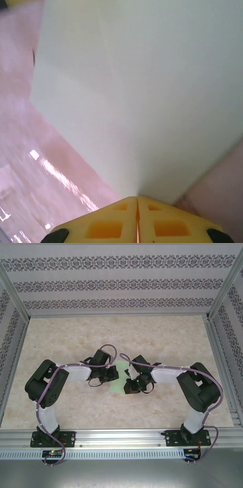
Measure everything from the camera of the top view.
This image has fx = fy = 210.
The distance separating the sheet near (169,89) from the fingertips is 55 millimeters.
